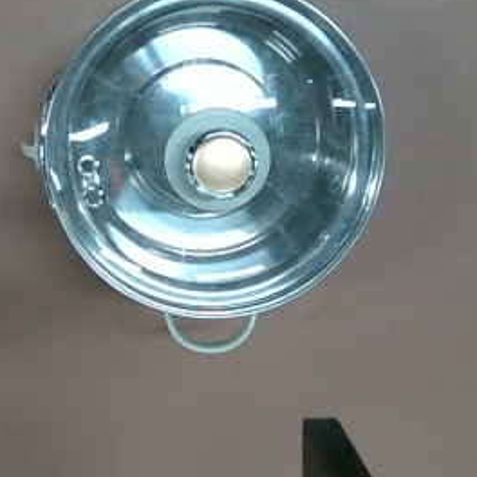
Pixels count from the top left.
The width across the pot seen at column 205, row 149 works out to 24.6cm.
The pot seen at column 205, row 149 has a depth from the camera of 44.7cm.
